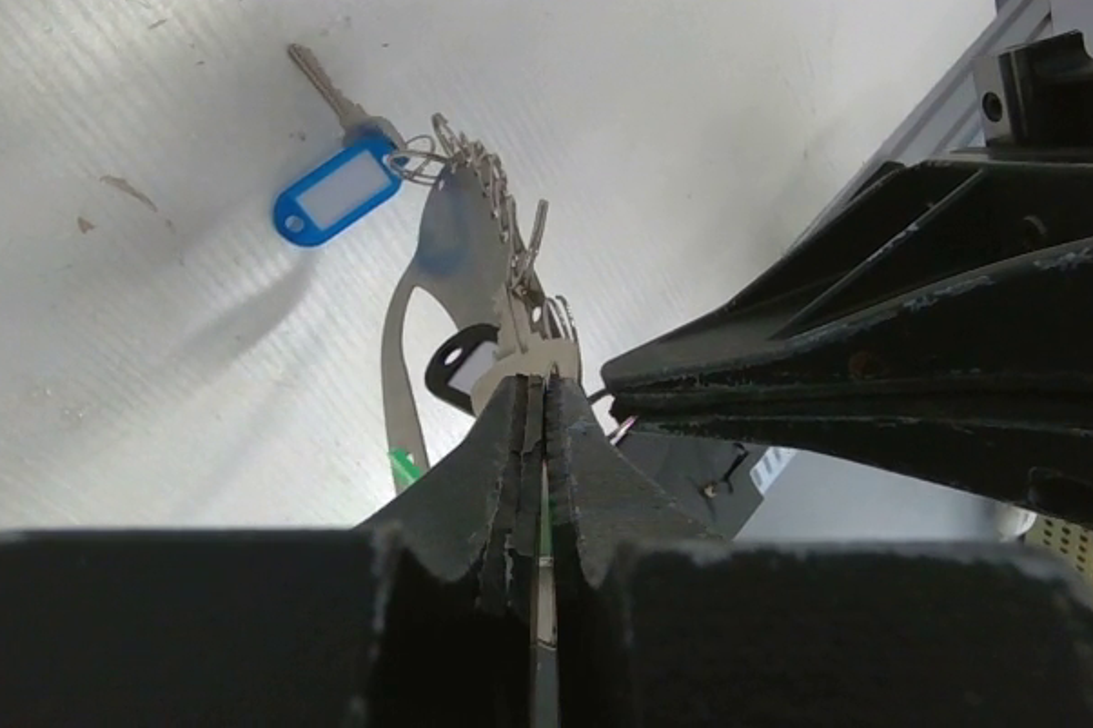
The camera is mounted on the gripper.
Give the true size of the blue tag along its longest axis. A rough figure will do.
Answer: I'd put the blue tag at 5 centimetres.
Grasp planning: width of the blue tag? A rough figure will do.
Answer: About 2 centimetres, judging by the image.
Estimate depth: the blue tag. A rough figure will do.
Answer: Close to 28 centimetres.
